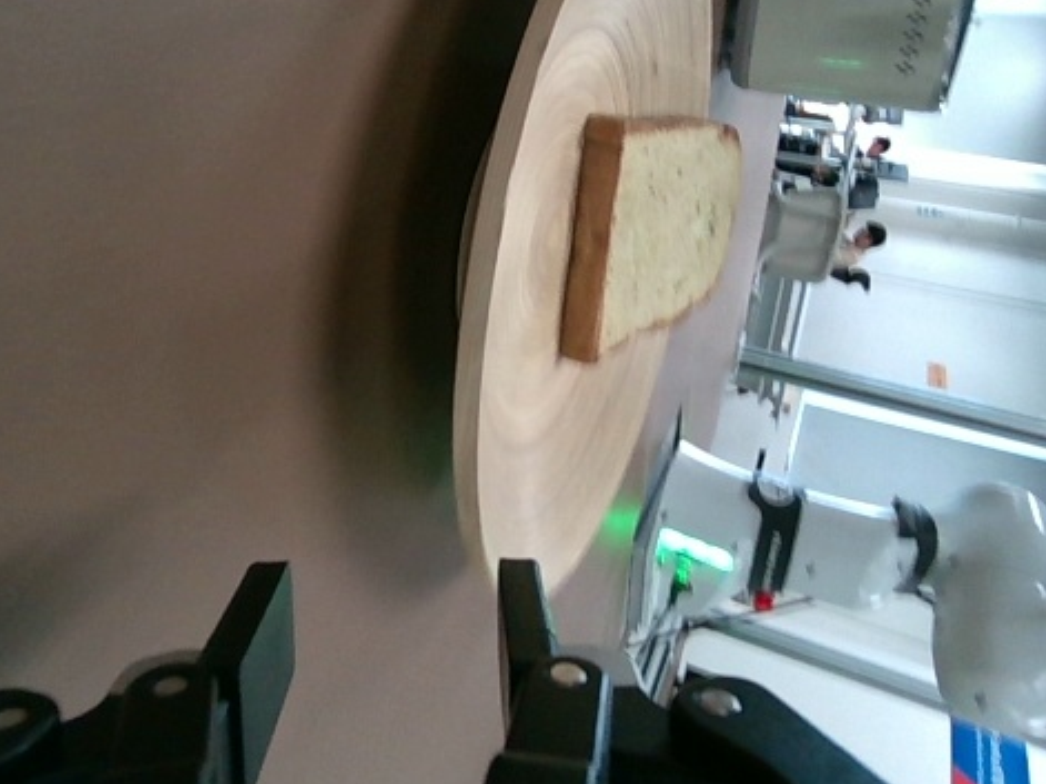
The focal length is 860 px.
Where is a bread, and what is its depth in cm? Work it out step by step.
Location: (658, 178)
Edge pixels: (642, 329), (666, 118)
Size in pixels = sqrt((666 - 642)**2 + (329 - 118)**2) = 212 px
True size ~ 10.2 cm
Depth = focal length * true size / size in pixels = 860 * 10.2 / 212 = 41.4 cm
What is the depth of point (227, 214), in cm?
19.5
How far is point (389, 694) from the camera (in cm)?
34.6
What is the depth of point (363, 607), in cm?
30.3
